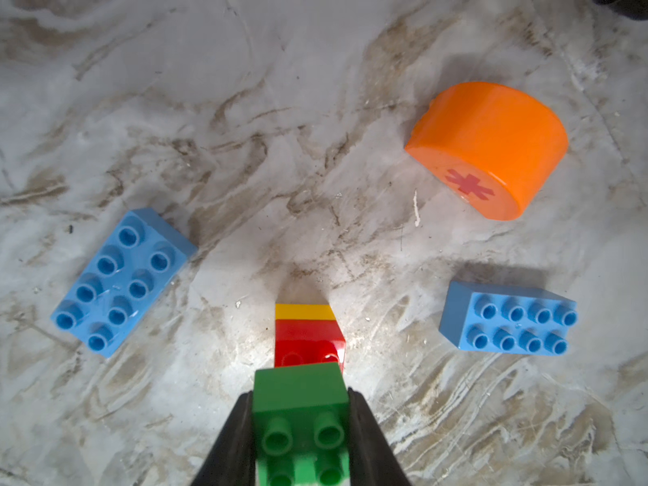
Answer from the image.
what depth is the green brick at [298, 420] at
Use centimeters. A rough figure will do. Depth: 8 centimeters.
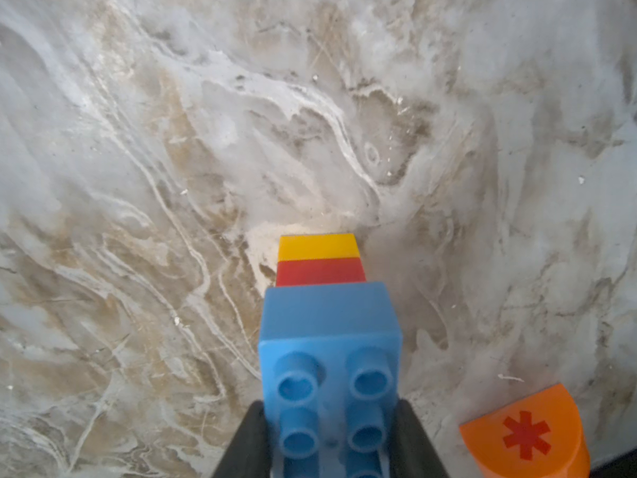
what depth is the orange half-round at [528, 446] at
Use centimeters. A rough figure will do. Depth: 19 centimeters.
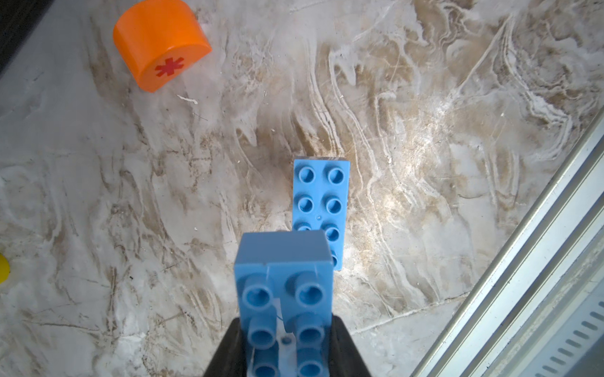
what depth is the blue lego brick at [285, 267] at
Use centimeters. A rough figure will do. Depth: 8 centimeters.
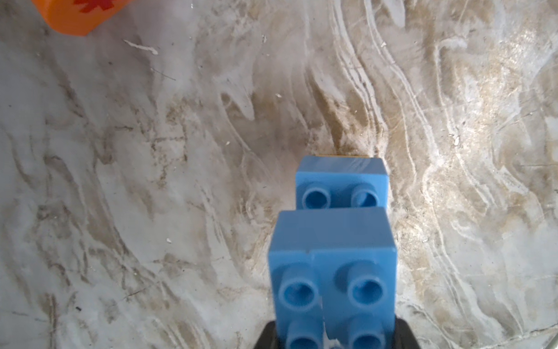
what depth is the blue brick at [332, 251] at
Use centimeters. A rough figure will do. Depth: 7 centimeters.
